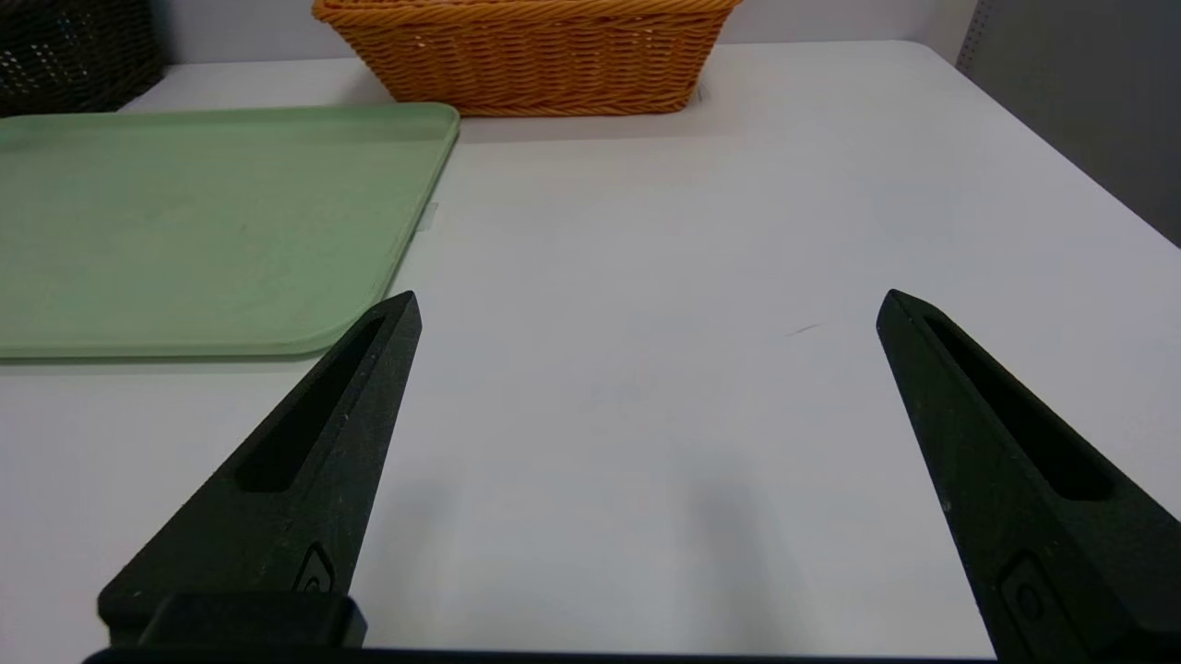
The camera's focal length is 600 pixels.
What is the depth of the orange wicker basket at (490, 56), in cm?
42.4
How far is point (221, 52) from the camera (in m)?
0.598
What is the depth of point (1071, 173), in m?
0.364
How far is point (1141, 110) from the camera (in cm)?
64.9
